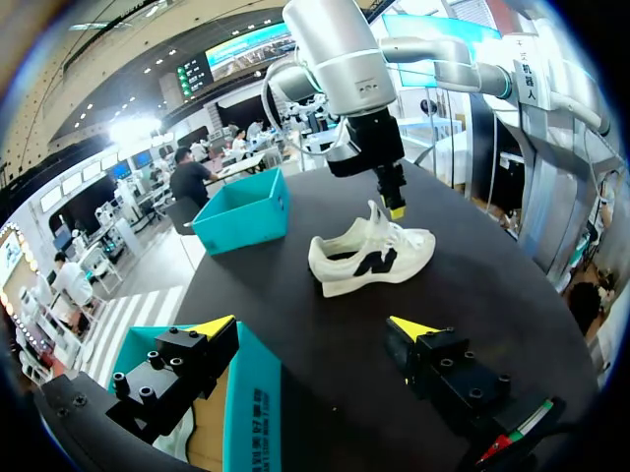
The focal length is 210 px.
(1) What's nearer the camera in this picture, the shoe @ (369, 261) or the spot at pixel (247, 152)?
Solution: The shoe @ (369, 261).
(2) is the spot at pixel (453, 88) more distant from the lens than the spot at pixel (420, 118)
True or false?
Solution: False.
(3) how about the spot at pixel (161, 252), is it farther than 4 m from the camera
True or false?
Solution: False.
